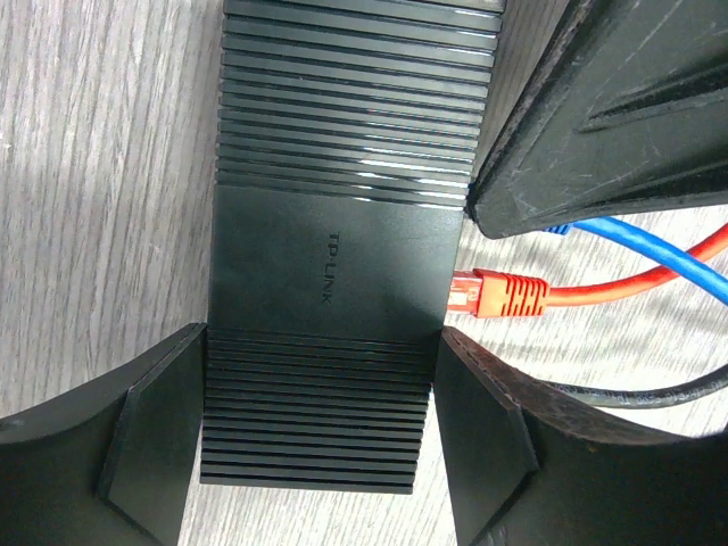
Say the depth of the orange plug at pixel (x=497, y=291). Report lengths in cm. No need to be exact. Answer in a sentence.
=> That's 15 centimetres.
Range to the point at (x=393, y=183) in cm? No need to be exact. Tell me briefly.
=> Somewhere near 12 centimetres.
Tell me how far into the scene the black ribbed switch at pixel (x=338, y=250) sits, measured from the camera. Report lengths in cm. No need to be exact. Answer in a sentence.
=> I'd say 13 centimetres.
Is the point at (x=157, y=134) more distant from the camera than 9 centimetres? Yes or no?
=> Yes
how far away is the black ribbed switch at pixel (x=338, y=250) from the orange plug at pixel (x=497, y=291)
Report lengths in cm. No need to be exact. Tell me briefly.
=> roughly 5 centimetres
Is the point at (x=613, y=378) farther from the camera than the point at (x=187, y=286)? Yes or no?
=> Yes
